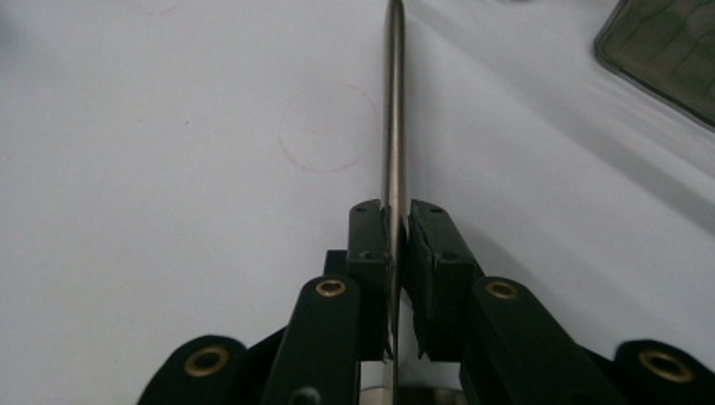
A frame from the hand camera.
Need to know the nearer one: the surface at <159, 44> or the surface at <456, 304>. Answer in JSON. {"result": "surface at <456, 304>"}
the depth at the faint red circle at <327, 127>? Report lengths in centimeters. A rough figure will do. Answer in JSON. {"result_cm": 14}
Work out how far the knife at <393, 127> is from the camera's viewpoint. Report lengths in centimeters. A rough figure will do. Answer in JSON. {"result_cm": 10}
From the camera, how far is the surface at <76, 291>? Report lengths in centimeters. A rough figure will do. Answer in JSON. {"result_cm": 13}
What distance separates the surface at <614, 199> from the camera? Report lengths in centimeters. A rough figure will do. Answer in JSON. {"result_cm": 12}
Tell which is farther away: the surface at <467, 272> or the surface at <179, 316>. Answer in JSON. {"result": "surface at <179, 316>"}
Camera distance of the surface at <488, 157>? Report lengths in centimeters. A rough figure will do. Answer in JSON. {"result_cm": 13}
